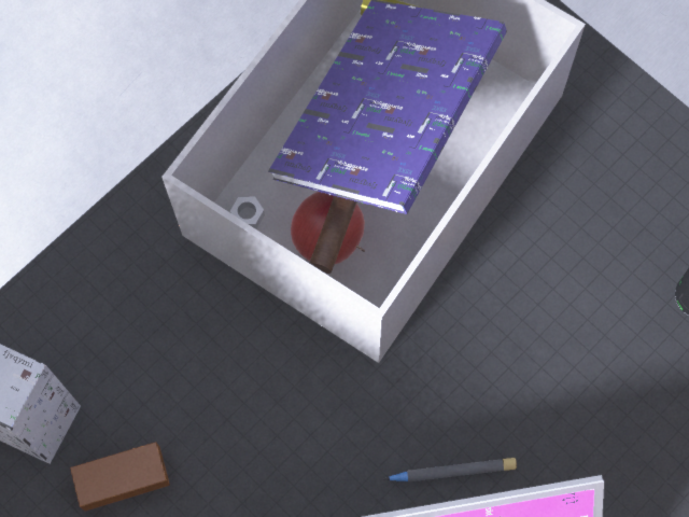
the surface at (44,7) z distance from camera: 2.30 metres
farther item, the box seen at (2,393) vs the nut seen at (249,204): the nut
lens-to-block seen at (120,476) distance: 1.40 metres
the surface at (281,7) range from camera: 2.30 metres
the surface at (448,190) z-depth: 1.53 metres
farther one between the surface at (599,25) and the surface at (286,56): the surface at (599,25)
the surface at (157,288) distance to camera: 1.50 metres
